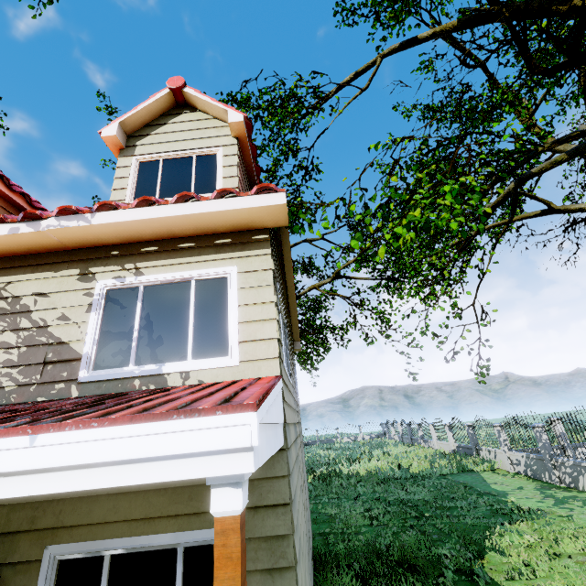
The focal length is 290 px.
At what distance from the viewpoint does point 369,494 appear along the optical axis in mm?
13672

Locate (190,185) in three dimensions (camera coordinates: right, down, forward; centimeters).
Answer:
(-171, -180, 489)

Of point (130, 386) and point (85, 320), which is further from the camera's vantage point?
point (85, 320)

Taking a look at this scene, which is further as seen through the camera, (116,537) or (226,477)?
(116,537)

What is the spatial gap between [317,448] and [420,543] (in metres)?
28.9

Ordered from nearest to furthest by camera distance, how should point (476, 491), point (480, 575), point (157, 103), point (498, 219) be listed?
point (157, 103) → point (480, 575) → point (476, 491) → point (498, 219)

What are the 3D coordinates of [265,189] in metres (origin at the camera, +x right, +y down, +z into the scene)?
(-0.43, -1.58, 4.48)

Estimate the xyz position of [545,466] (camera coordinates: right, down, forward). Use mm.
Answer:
(11468, 7888, 13320)

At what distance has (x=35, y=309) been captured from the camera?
13.3 ft

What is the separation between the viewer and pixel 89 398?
2982 mm

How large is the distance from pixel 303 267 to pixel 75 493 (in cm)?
3553

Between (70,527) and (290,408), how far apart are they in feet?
9.53

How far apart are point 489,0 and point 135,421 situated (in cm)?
1146

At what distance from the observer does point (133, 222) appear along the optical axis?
403 cm

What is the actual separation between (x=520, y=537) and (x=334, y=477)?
964 cm

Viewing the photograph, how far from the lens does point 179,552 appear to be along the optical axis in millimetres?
2920

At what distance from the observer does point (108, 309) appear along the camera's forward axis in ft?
13.3

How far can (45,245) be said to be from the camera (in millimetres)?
4297

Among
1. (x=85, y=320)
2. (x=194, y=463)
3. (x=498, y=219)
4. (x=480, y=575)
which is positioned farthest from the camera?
(x=498, y=219)

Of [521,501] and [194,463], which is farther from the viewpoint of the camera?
[521,501]

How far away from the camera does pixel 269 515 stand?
117 inches

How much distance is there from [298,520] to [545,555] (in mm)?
7386

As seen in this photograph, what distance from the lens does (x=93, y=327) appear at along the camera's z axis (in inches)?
154
